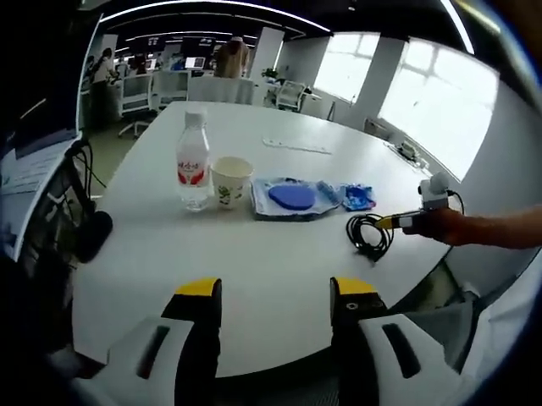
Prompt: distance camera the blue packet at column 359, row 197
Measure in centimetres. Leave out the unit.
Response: 46.4

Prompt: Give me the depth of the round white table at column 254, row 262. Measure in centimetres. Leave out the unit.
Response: 26.2

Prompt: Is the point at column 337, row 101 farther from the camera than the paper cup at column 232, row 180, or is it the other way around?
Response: point at column 337, row 101

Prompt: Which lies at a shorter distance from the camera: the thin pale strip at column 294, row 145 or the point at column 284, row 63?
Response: thin pale strip at column 294, row 145

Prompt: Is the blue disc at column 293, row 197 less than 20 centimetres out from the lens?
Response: No.

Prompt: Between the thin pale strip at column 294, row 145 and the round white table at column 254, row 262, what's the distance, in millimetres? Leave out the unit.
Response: 492

